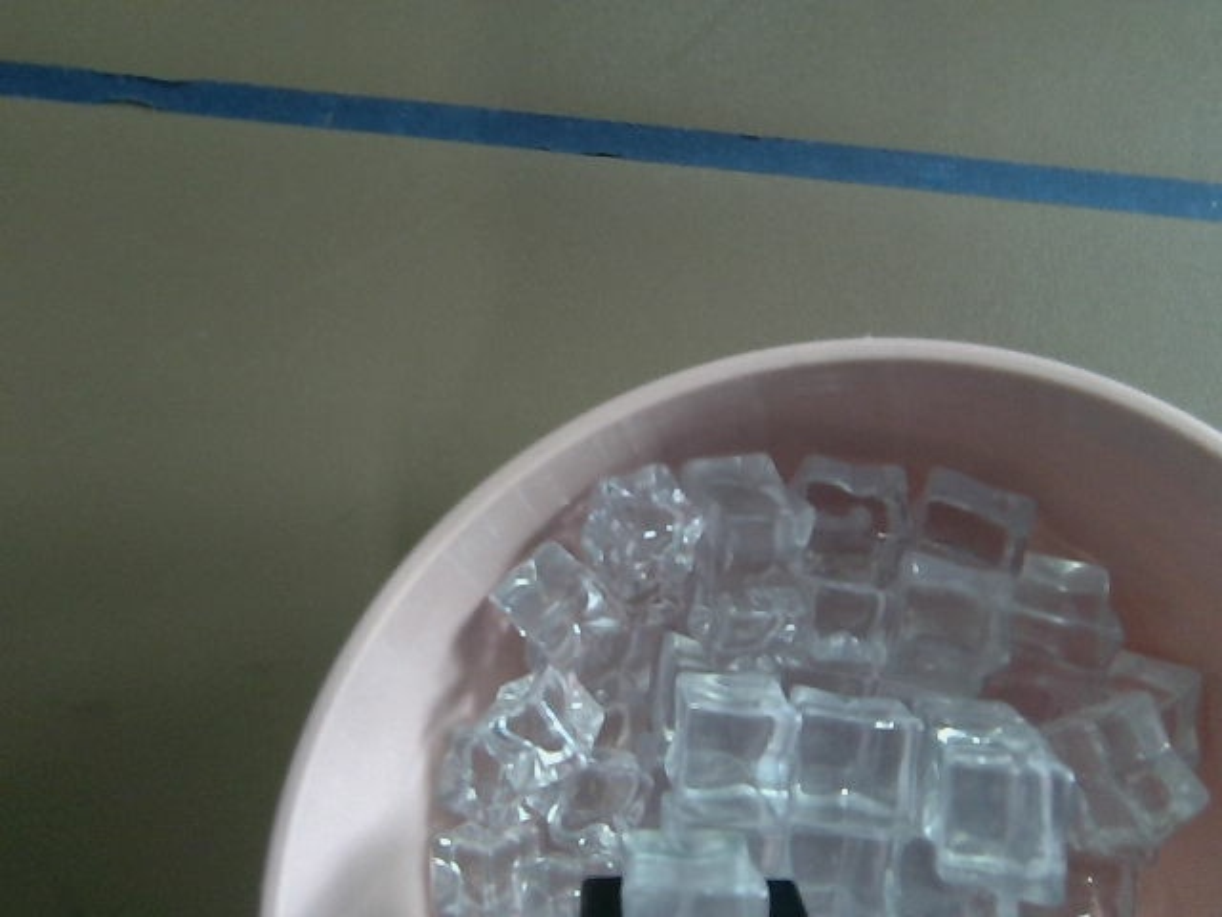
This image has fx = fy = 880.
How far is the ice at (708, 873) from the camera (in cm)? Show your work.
Actual size ≈ 2.3 cm
Endpoints: (625, 873), (758, 873)
Size in pixels = 758 - 625 = 133 px
Depth = focal length × actual size / size in pixels = 880 × 2.3 / 133 = 15.2 cm
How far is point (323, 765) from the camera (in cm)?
14.7
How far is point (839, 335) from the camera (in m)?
0.238
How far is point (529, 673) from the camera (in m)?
0.193
